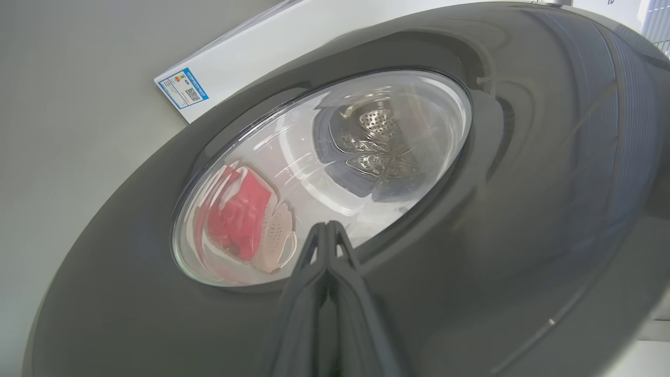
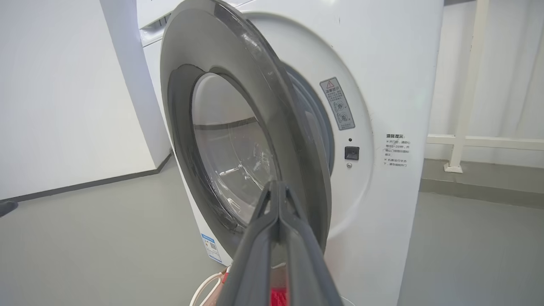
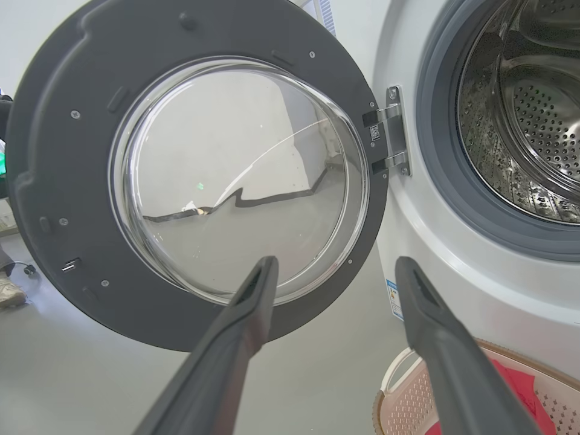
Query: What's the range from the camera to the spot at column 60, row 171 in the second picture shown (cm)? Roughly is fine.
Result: 140 cm
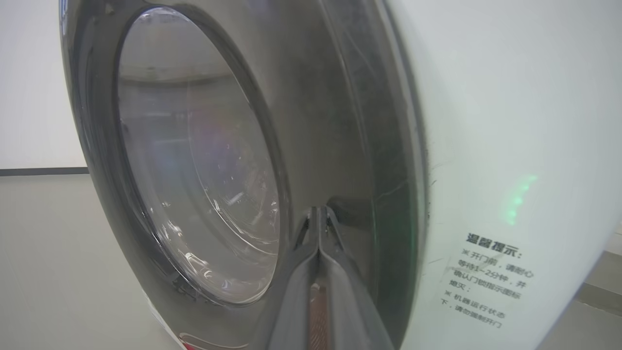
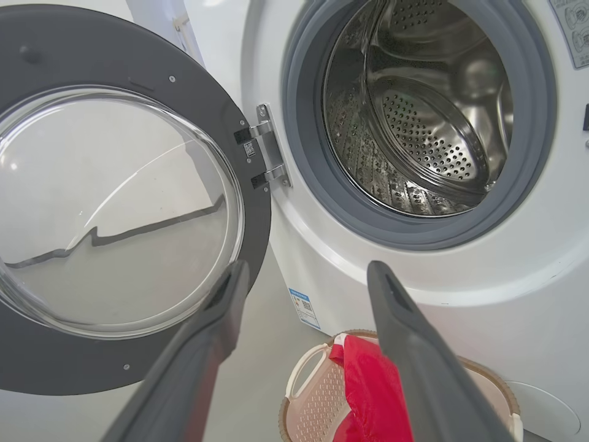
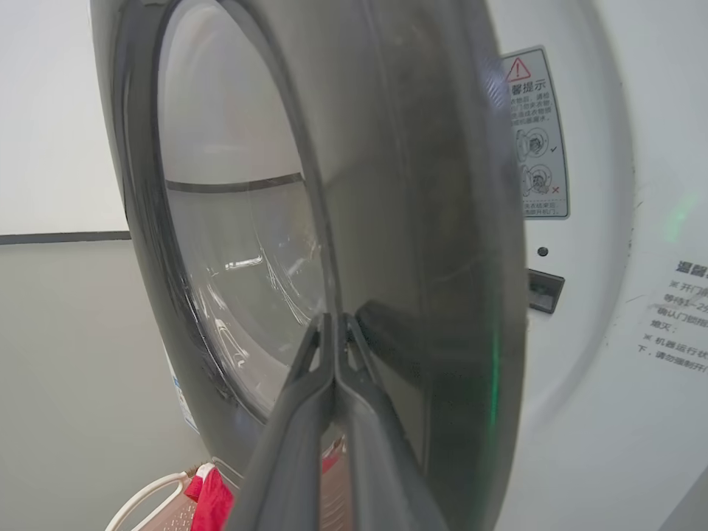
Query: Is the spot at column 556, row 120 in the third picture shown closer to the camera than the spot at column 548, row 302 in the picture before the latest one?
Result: nope
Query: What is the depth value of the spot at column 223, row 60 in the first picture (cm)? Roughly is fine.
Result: 46 cm
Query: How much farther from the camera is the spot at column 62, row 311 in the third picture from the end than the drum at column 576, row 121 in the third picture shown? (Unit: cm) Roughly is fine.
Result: 11 cm
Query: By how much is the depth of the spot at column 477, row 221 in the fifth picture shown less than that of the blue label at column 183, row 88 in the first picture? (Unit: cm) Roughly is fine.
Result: 22 cm
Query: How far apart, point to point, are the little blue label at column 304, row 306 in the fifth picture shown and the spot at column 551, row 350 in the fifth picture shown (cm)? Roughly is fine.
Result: 43 cm
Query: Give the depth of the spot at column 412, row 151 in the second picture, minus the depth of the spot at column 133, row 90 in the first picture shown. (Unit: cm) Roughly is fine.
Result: -21 cm
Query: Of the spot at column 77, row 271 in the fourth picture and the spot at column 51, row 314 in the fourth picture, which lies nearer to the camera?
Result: the spot at column 51, row 314 in the fourth picture
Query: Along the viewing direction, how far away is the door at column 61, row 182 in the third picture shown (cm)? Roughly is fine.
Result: 30 cm
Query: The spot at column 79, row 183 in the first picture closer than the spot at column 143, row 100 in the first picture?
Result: yep
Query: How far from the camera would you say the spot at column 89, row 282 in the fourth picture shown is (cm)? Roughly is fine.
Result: 63 cm
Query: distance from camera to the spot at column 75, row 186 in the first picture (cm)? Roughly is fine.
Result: 39 cm
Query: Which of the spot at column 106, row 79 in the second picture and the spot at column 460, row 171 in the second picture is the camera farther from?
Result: the spot at column 106, row 79 in the second picture
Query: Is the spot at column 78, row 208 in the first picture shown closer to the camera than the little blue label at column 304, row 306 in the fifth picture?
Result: yep
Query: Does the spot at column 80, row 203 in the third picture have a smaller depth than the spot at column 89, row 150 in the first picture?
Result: yep
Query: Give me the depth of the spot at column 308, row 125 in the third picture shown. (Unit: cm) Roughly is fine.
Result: 38 cm
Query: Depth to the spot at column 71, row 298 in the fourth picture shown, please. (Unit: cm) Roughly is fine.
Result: 58 cm
